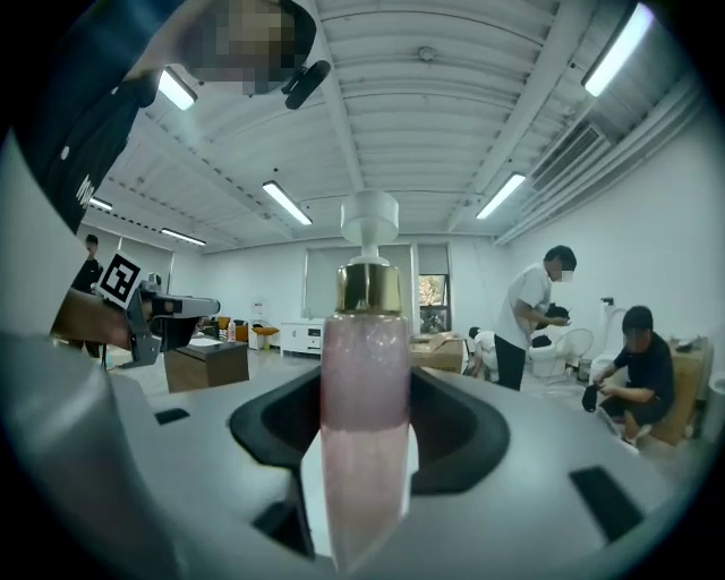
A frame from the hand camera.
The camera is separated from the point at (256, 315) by 3.99m.
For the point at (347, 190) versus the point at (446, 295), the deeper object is the point at (446, 295).
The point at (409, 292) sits 3.85m from the camera.
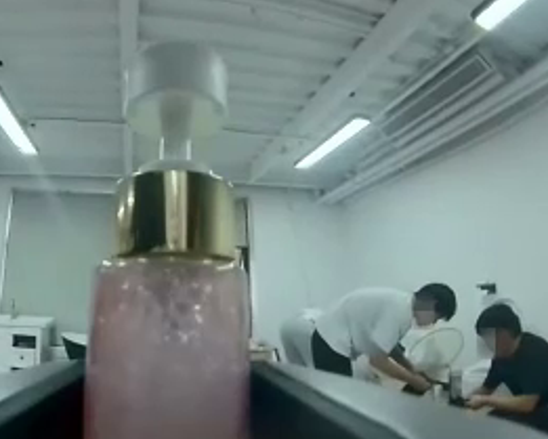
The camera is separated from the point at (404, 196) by 4.14m.
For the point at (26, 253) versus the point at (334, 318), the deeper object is the point at (26, 253).
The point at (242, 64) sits 2.41m from the camera.
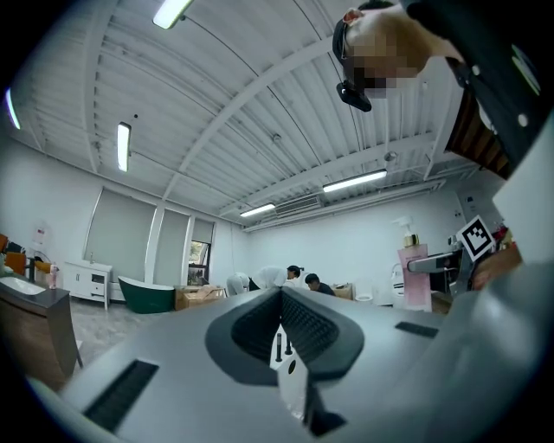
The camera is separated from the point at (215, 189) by 2.62m.
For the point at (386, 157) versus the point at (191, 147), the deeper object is the point at (191, 147).
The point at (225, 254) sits 4.34m from the camera.
